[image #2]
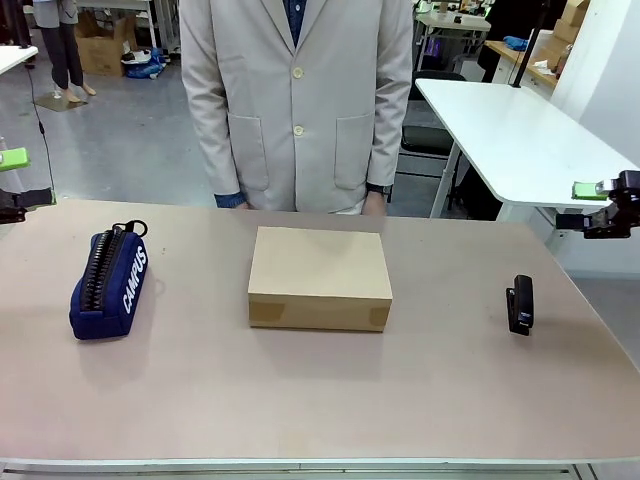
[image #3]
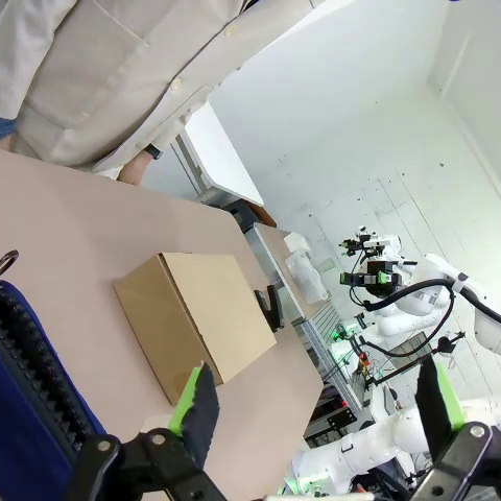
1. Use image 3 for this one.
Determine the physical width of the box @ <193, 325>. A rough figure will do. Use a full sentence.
Edge to edge, the box @ <193, 325> spans 180mm.
